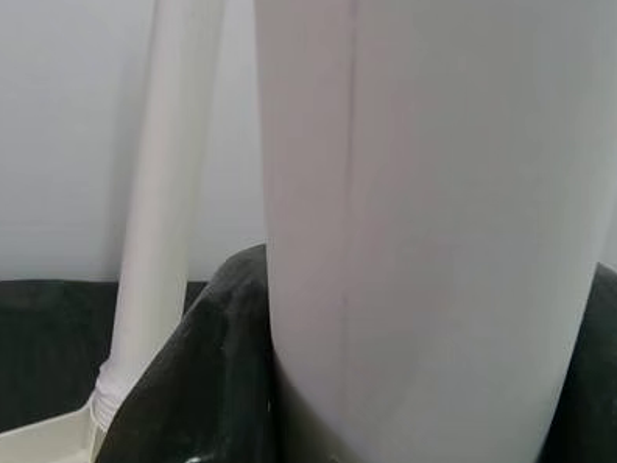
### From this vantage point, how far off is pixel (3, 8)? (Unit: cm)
48.3 cm

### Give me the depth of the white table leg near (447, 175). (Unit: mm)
51 mm

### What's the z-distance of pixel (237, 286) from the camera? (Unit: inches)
3.0 in

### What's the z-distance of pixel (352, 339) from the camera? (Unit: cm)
5.8 cm

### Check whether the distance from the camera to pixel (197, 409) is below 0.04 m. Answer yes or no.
no

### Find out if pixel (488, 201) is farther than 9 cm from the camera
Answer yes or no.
no

